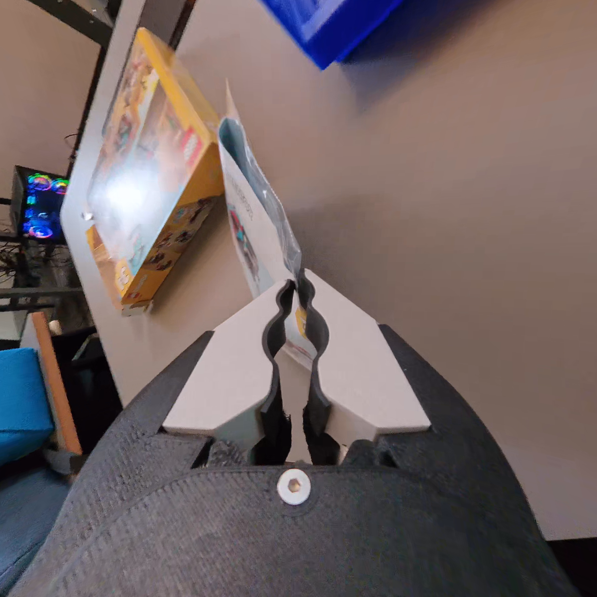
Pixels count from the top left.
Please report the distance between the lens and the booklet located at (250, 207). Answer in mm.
158 millimetres
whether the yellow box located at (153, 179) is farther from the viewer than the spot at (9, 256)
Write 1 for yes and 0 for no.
0
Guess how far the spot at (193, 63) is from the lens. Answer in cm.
32.5 centimetres
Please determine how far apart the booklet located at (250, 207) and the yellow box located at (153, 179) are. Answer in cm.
21.7 centimetres
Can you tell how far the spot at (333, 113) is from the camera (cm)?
23.0 centimetres
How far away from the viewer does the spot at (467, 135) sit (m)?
0.179 metres
